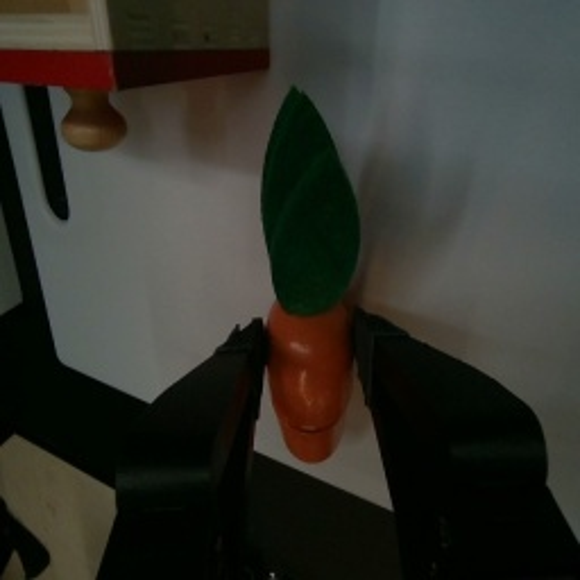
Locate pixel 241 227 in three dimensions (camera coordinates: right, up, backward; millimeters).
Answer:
(-26, 23, -180)

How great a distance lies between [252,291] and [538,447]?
0.140 metres

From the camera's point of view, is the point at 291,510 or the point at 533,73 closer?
the point at 533,73

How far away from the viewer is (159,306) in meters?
0.221

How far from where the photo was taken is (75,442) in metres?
0.320

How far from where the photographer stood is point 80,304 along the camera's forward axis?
251mm

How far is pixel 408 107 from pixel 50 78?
117mm

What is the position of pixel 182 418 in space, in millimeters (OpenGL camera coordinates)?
(-25, -22, -80)

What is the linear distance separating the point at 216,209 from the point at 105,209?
0.079 meters

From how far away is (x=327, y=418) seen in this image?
0.444 feet

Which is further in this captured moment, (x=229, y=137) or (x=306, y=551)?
(x=306, y=551)

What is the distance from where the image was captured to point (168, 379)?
0.240 meters

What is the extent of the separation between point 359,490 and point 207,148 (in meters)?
0.166

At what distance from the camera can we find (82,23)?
0.082m

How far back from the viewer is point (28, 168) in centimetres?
22.5

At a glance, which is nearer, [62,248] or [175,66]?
[175,66]

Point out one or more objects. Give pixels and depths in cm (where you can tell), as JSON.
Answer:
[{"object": "toy carrot", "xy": [309, 297]}, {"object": "white mat", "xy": [451, 207], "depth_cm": 14.1}]

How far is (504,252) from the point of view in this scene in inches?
5.46
